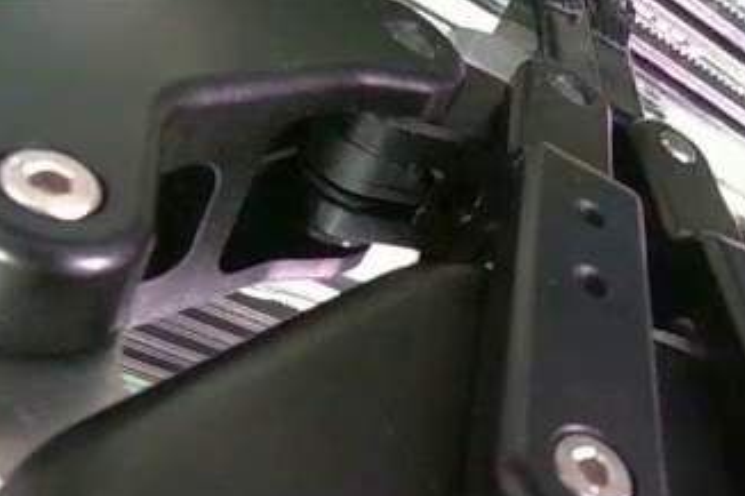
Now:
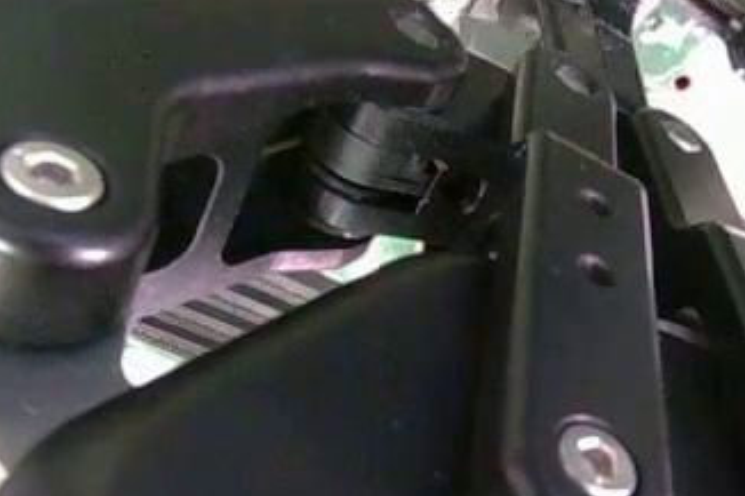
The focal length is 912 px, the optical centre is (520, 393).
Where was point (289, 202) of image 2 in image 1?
moved
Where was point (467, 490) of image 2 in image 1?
on the gripper
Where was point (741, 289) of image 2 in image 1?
on the gripper
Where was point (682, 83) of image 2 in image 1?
out of view
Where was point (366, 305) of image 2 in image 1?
on the gripper
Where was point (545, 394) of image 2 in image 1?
on the gripper
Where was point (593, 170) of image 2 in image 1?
on the gripper
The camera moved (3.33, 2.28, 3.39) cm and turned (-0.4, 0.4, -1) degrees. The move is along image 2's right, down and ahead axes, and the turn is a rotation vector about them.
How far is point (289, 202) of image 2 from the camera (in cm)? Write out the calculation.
Same point in image 1: it moved, so can't triangulate
Depth by eye ~ 11.6 cm
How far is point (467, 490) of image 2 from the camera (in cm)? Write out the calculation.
Same point in image 1: it moves with the camera, so can't triangulate
Depth by eye ~ 7.4 cm
